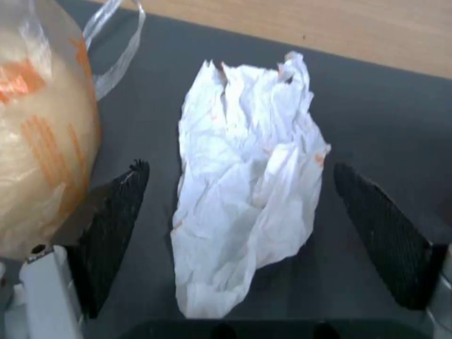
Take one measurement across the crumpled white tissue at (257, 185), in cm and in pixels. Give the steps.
Real size ≈ 7.5 cm
Edge pixels: (179, 180), (320, 190)
Apparent size = √((320 - 179)² + (190 - 180)²) = 141 px
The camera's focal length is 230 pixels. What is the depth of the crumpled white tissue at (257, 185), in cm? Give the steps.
Distance = focal length × real size / apparent size = 230 × 7.5 / 141 = 12.2 cm
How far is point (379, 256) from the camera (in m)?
0.091
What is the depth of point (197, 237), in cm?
10.6
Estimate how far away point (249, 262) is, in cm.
9.6
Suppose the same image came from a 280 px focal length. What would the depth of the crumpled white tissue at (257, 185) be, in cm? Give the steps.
Distance = focal length × real size / apparent size = 280 × 7.5 / 141 = 14.9 cm
